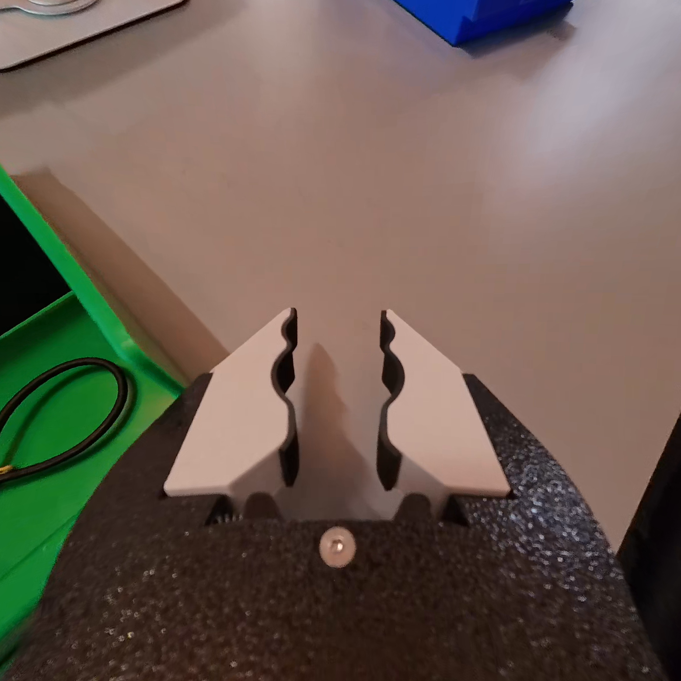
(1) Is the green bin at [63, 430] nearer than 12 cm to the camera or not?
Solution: no
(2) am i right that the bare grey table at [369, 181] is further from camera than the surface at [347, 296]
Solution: yes
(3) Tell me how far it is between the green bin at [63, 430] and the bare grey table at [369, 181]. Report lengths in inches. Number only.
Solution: 10.1
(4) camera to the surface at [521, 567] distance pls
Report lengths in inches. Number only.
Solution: 1.9
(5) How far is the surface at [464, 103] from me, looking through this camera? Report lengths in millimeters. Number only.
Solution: 276
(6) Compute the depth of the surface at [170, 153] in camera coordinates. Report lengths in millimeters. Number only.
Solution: 242
